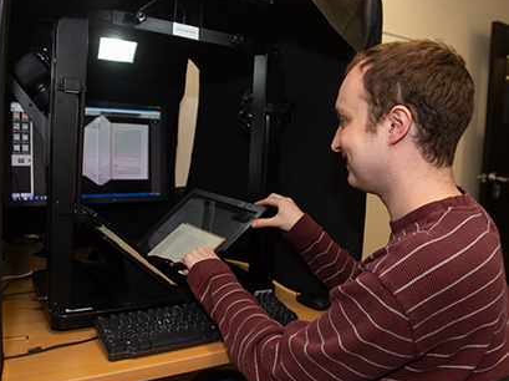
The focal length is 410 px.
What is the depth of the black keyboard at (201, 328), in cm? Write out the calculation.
Opposite edges: (101, 341), (292, 310)
Real span ≈ 37.2 cm
Span in pixels = √((292 - 101)² + (341 - 310)²) = 193 px
Depth = focal length · real span / span in pixels = 410 · 37.2 / 193 = 79.0 cm
